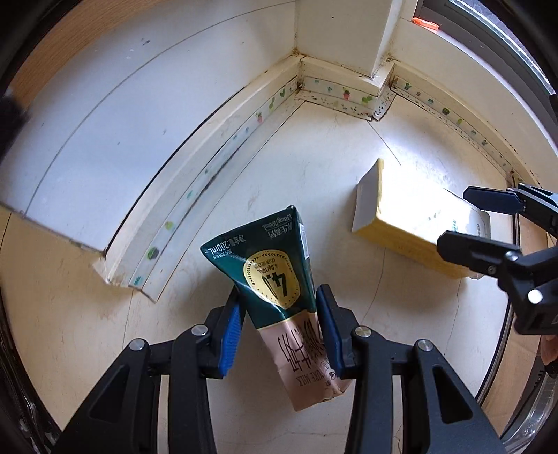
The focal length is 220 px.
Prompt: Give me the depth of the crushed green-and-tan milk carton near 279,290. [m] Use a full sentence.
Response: From the viewpoint of this photo, the crushed green-and-tan milk carton near 279,290 is 0.097 m away.

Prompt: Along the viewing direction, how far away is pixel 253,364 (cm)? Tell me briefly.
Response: Pixel 253,364 lies at roughly 11.5 cm from the camera.

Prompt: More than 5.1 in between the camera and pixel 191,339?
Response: No

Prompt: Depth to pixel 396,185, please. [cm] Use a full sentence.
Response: Seen from the camera, pixel 396,185 lies at a depth of 10.6 cm.

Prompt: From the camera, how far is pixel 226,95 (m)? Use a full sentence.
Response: From the viewpoint of this photo, pixel 226,95 is 0.124 m away.

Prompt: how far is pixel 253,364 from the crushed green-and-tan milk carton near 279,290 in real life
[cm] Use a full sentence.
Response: The real-world distance between the crushed green-and-tan milk carton near 279,290 and pixel 253,364 is approximately 5.9 cm.

